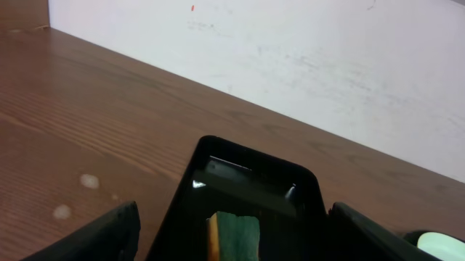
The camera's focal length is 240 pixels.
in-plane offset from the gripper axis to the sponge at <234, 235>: right by 0.1 cm; down by 13.1 cm
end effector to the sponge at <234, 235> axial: 9.9 cm
